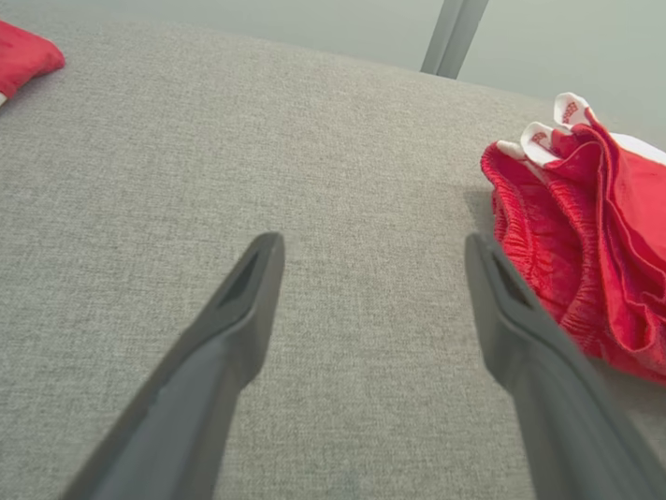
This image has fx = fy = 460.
**Please give distance of the point at (635, 307) from the folded garment at (659, 274). Give it in millimetres. Leave out the unit.**
17

**Find the depth of the point at (86, 200). Give it in millimetres. Leave out the unit.**
214

**What's the straight distance from the point at (618, 378) over to the point at (158, 105)? Give it in millimetres. Leave out the unit.**
292

